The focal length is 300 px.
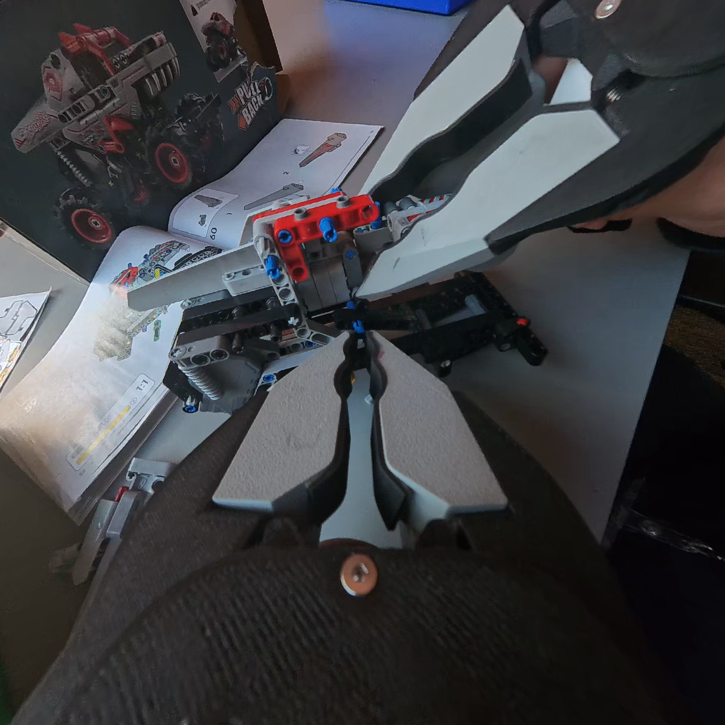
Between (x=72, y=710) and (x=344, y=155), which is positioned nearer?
(x=72, y=710)

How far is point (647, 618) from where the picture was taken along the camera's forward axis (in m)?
0.175

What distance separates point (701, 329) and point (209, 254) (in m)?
1.271

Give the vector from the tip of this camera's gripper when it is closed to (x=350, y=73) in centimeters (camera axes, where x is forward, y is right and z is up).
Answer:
(20.8, -1.4, 32.7)

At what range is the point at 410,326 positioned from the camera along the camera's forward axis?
158 mm

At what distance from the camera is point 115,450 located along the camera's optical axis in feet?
0.592

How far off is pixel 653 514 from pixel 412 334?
0.683ft

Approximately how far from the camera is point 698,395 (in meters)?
0.261

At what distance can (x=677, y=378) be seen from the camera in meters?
0.271

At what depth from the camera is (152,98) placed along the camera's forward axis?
0.762ft

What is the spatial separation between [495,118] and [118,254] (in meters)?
0.273

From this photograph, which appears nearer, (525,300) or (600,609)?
(600,609)

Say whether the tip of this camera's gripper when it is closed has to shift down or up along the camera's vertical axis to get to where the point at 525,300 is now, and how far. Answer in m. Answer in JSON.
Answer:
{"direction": "up", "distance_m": 0.023}

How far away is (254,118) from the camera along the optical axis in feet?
1.020

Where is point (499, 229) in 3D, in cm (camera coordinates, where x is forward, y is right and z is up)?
(10.2, 4.6, 4.5)

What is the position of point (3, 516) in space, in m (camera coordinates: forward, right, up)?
(0.183, -0.216, -0.092)

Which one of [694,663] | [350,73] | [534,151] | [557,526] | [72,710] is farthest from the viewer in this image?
[350,73]

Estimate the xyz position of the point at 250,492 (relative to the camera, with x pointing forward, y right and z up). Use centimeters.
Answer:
(6.6, -2.4, -2.8)

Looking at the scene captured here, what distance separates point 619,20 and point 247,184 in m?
0.282

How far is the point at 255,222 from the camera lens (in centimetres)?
11.5

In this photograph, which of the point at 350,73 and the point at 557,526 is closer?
the point at 557,526

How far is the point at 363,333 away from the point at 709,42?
12.1cm

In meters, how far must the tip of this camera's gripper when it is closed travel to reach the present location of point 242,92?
0.302

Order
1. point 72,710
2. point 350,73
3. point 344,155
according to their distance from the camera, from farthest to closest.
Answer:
point 350,73 > point 344,155 > point 72,710

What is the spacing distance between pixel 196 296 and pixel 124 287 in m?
0.151

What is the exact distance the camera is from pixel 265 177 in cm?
29.3

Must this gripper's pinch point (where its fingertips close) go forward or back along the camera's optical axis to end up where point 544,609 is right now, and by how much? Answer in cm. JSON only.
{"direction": "back", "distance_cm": 10.6}
